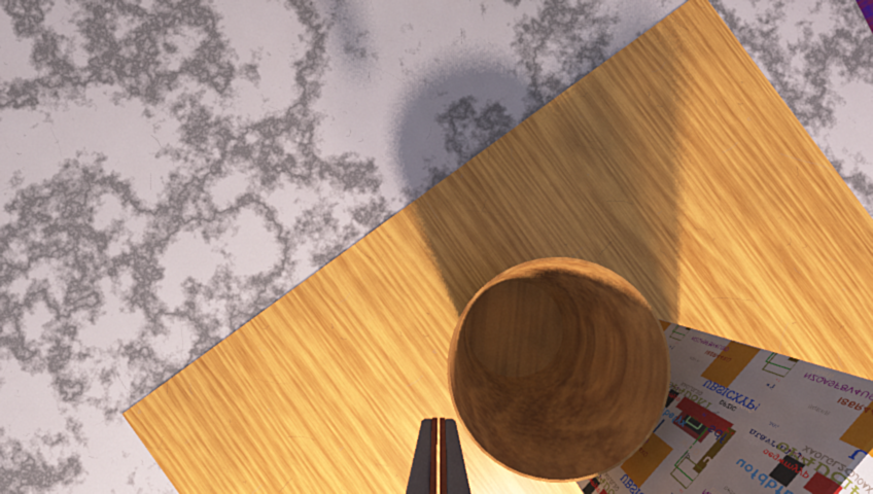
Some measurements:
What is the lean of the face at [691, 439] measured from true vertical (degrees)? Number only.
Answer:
0
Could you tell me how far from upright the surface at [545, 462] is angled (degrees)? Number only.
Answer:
8
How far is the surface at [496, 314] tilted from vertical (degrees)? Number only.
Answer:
90
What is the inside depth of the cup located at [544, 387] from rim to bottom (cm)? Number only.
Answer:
7.3
